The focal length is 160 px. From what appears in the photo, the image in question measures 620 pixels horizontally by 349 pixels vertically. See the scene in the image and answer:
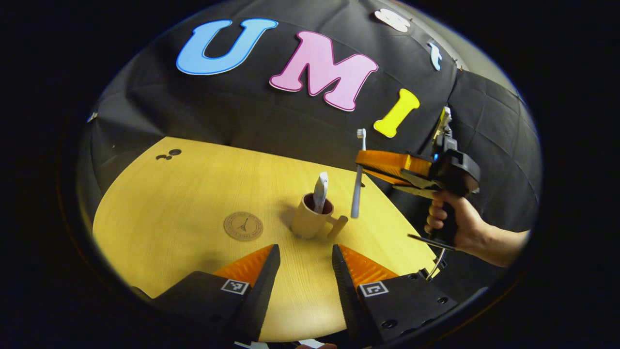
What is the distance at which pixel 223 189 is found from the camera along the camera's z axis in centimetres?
38.3

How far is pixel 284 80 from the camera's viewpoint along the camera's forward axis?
42.4cm

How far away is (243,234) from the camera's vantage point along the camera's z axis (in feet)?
0.97

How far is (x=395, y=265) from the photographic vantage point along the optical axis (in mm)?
343

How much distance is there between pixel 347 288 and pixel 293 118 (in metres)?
0.59

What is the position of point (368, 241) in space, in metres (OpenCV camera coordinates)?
(0.174, 0.215, 0.411)

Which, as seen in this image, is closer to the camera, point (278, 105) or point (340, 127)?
point (278, 105)

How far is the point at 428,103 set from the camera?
55.9 cm

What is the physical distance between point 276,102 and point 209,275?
57.1 cm

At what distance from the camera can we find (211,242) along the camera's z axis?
24.1cm

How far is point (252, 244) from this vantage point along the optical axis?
282 millimetres

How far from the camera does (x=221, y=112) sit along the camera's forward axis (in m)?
0.46

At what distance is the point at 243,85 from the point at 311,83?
0.772ft

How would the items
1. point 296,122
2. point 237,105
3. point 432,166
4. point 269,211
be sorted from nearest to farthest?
point 432,166 → point 269,211 → point 237,105 → point 296,122

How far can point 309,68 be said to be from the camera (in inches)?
16.04

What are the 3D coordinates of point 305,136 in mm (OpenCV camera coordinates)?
(-20, -197, 626)

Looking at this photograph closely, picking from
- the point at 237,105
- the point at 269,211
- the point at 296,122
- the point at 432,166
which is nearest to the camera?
the point at 432,166

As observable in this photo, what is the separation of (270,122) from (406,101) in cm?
63.2

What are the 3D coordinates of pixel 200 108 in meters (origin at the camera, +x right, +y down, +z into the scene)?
(-0.411, -0.296, 0.417)

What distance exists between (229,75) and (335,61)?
1.220 ft

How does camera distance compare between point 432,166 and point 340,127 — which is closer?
point 432,166

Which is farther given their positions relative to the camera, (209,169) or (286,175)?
(286,175)

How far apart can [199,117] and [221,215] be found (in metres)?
0.45
